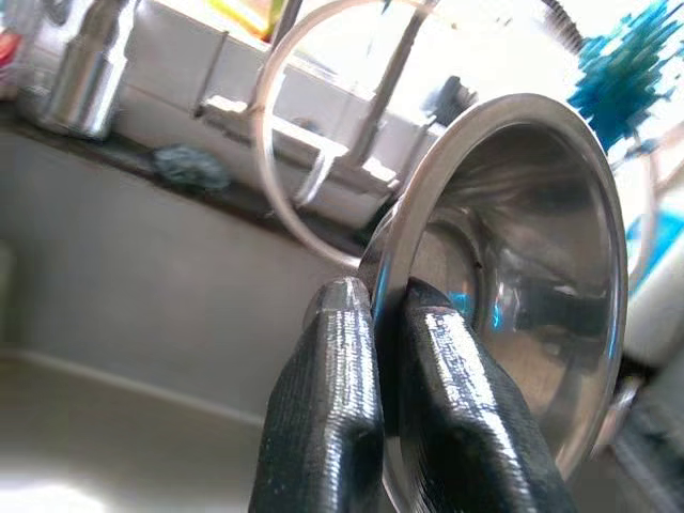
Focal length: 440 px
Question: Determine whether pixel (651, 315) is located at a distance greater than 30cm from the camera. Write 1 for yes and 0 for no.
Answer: 1

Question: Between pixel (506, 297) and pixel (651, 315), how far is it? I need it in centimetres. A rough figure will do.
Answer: 27

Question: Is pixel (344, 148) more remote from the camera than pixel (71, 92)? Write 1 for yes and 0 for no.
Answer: 1

